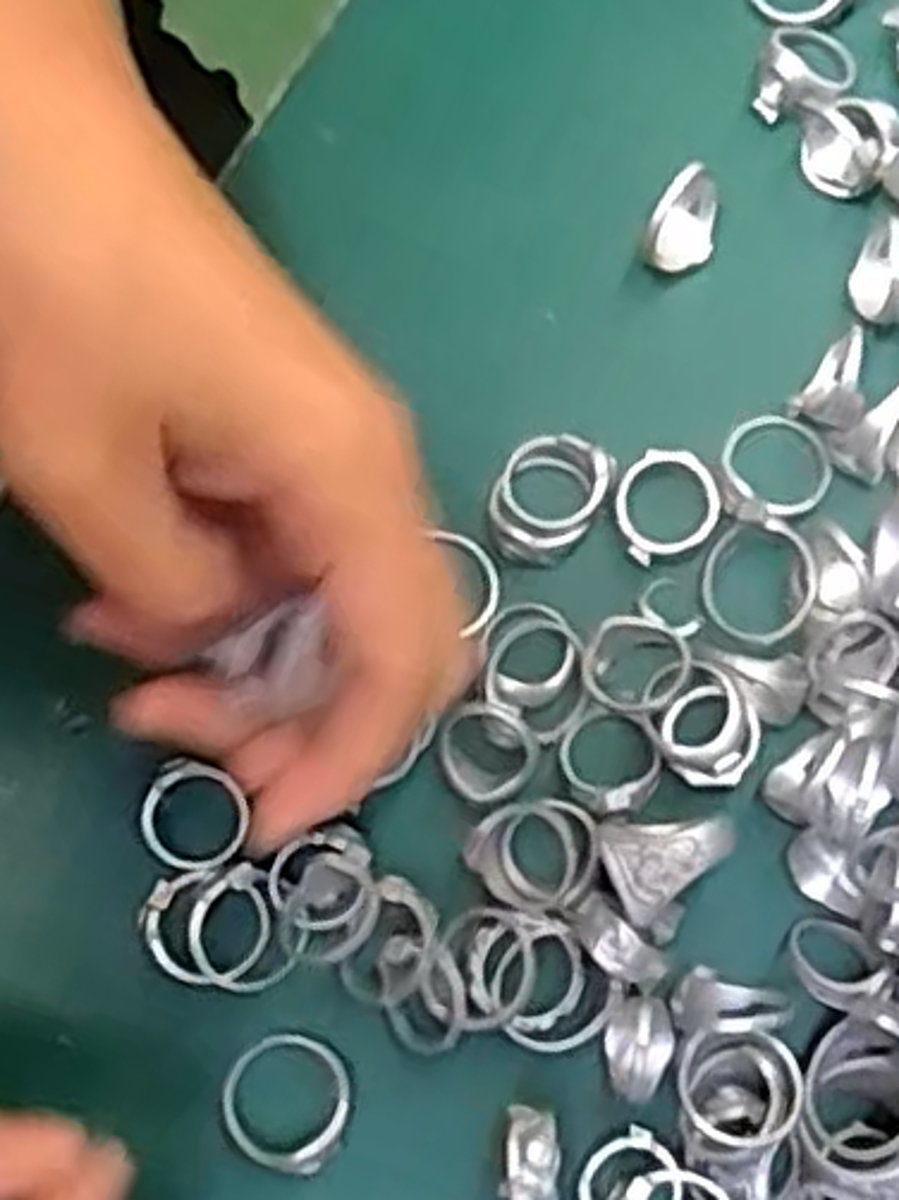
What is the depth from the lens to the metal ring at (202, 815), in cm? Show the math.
Opposite edges: (186, 758), (186, 873)
Real size parallel to the image plane ~ 2.3 cm
Size in the image = 873 - 758 = 115 px
Focal length ~ 1450 px
Depth = focal length * real size / size in the image = 1450 * 2.3 / 115 = 29.0 cm
